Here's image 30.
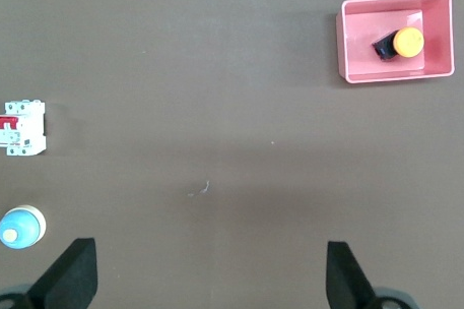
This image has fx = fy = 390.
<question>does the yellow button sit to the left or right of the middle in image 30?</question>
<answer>Right.</answer>
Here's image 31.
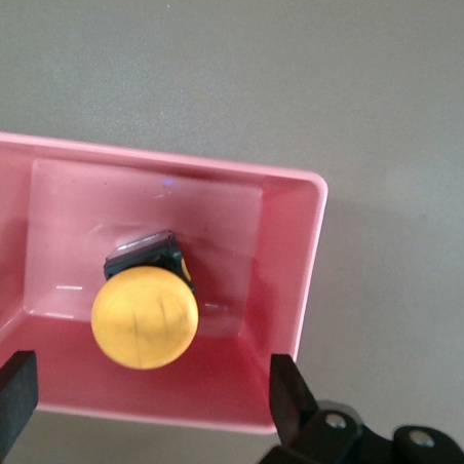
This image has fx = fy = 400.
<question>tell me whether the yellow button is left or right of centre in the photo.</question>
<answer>Left.</answer>
